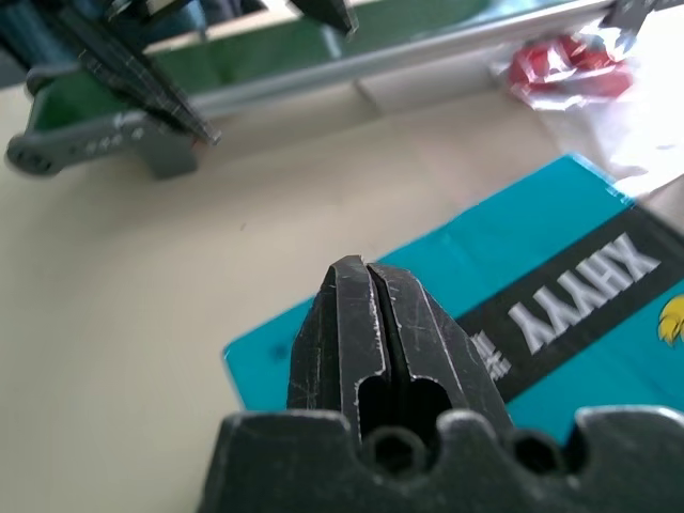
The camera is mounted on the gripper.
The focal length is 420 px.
Which is at less depth: the spot at pixel (x=323, y=199) or the spot at pixel (x=402, y=373)?
the spot at pixel (x=402, y=373)
Would you say the spot at pixel (x=644, y=196) or the spot at pixel (x=343, y=308) is farther from the camera?
the spot at pixel (x=644, y=196)
What's the depth of the spot at pixel (x=518, y=436) in this frame? No need to be exact.
2 in
Does the gap between the lens and the spot at pixel (x=650, y=176) exceed 30 in? Yes or no?
no
Please compute the straight-line distance between the spot at pixel (x=323, y=199) and the spot at pixel (x=385, y=153). No need to be exact.
3 in
